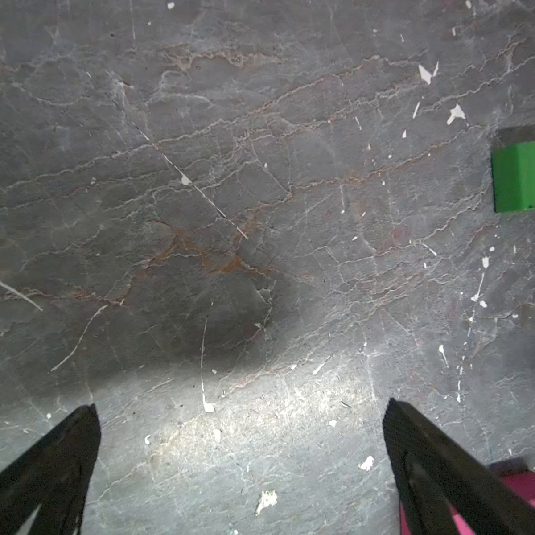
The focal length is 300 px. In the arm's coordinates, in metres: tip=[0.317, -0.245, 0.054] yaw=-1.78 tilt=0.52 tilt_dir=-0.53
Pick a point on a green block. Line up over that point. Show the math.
Green block: at (530, 166)
Spot straight below the gripper: (226, 377)
Offset right in the picture ≈ 0.143 m
Offset up in the picture ≈ 0.090 m
Picture right, in the arm's axes = (cos(yaw), sin(yaw)) = (cos(-1.78), sin(-1.78)) = (-0.208, -0.978)
Picture up, in the arm's axes = (-sin(yaw), cos(yaw)) = (0.978, -0.208)
Move = offset right × picture right + offset up × picture up = 0.143 × (-0.208, -0.978) + 0.090 × (0.978, -0.208) = (0.058, -0.159) m
New position = tip + move = (0.317, -0.245) + (0.058, -0.159) = (0.375, -0.404) m
Distance to move = √(0.058² + (-0.159)²) = 0.169 m
Lined up already (within 0.02 m)? 0.169 ≥ 0.02, so no
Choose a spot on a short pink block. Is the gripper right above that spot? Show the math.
Short pink block: at (527, 483)
Spot straight below the gripper: (226, 377)
Offset right in the picture ≈ 0.156 m
Offset up in the picture ≈ -0.060 m
Picture right, in the arm's axes = (cos(yaw), sin(yaw)) = (cos(-1.78), sin(-1.78)) = (-0.208, -0.978)
Picture up, in the arm's axes = (-sin(yaw), cos(yaw)) = (0.978, -0.208)
Move = offset right × picture right + offset up × picture up = 0.156 × (-0.208, -0.978) + (-0.060) × (0.978, -0.208) = (-0.091, -0.140) m
New position = tip + move = (0.317, -0.245) + (-0.091, -0.140) = (0.226, -0.385) m
Distance to move = √((-0.091)² + (-0.140)²) = 0.167 m
Lined up (within 0.02 m)? 0.167 ≥ 0.02, so no
